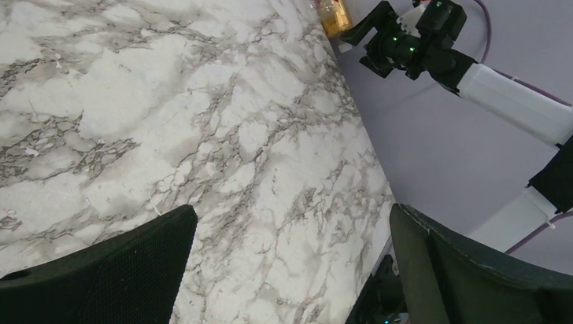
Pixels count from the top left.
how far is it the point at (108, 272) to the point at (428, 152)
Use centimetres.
Roughly 81.2 cm.

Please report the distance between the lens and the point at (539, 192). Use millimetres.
467 mm from the camera.

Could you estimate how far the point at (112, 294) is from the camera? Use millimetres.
Approximately 88 mm.

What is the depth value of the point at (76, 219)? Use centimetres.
It's roughly 29.7 cm from the lens.

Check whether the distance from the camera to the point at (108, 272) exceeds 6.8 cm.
Yes

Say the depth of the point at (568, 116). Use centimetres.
That's 44.7 cm.

